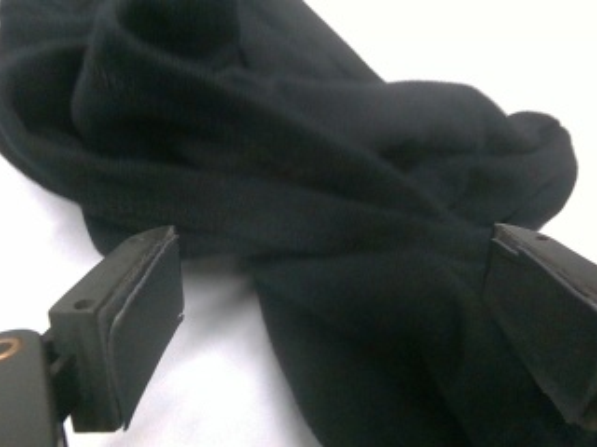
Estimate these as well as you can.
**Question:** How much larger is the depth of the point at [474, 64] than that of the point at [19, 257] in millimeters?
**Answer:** approximately 115 mm

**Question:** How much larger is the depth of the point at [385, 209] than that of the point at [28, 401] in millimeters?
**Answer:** approximately 84 mm

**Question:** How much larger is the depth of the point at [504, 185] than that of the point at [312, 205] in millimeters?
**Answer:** approximately 48 mm

